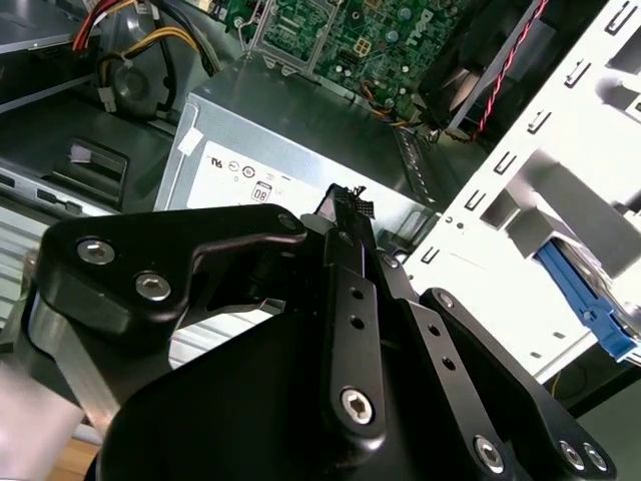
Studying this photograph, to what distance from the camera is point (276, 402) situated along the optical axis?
6.7cm

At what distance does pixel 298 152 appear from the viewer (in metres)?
0.201

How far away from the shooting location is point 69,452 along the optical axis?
665 mm

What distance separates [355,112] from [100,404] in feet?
0.891

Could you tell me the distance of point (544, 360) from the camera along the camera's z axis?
495 mm

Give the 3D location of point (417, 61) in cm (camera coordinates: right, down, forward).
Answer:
(7.5, -13.5, 30.0)

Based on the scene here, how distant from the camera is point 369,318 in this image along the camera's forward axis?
0.286 ft

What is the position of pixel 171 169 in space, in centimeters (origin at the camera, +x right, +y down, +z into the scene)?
(-7.8, -3.6, 20.9)

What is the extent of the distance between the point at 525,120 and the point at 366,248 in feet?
0.329

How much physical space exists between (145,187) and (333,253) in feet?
0.677

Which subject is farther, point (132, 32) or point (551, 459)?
point (132, 32)

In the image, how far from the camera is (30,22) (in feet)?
0.835

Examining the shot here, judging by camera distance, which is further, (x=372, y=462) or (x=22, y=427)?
(x=22, y=427)

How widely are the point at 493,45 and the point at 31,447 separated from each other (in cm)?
47.6

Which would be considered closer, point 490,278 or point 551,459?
point 551,459

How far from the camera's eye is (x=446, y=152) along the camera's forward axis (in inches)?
10.52

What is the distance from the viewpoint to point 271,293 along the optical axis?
0.358 ft

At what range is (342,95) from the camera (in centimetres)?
31.7

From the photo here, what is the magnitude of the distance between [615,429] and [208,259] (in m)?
2.101

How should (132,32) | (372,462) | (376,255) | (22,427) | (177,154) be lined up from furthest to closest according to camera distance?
(22,427) → (132,32) → (177,154) → (376,255) → (372,462)

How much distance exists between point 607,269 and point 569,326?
0.811ft

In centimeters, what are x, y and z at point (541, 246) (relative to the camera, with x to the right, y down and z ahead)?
(19.9, 0.7, 35.2)

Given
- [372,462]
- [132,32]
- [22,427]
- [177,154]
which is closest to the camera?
[372,462]
